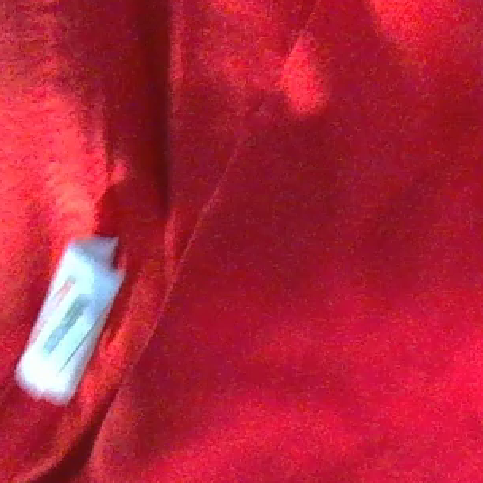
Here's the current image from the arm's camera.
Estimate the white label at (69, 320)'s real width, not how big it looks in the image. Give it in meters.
0.011m
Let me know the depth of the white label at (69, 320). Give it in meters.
0.109m
